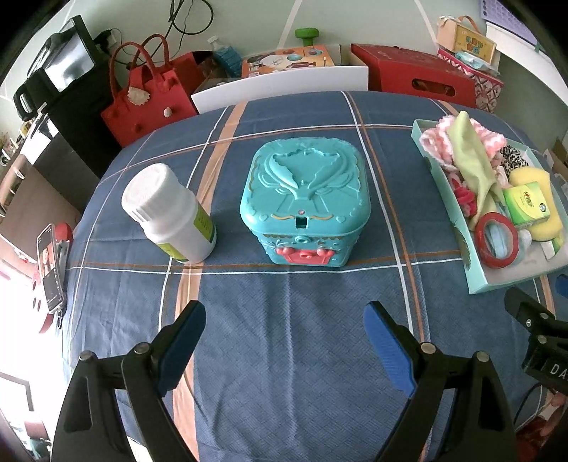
Report the point-to-point distance between the tray at (447,199) and the blue plaid worktop at (284,355).
~223 mm.

Report the point-to-point distance between the teal box at (305,199) and the white bottle at (169,213).
~108 mm.

Report the point-to-point distance between the point at (257,142) and the point at (202,100).
~273 mm.

Report the point-to-point distance between the point at (372,122) and the point at (181,414).
~437 mm.

Report the point-to-point distance between the point at (175,279) and the point at (184,114).
~452 mm.

Which is the more faraway one, the blue plaid worktop at (284,355) or the point at (388,327)?
The blue plaid worktop at (284,355).

Guess how far the teal box at (305,199) is from the lens.
~125 mm.

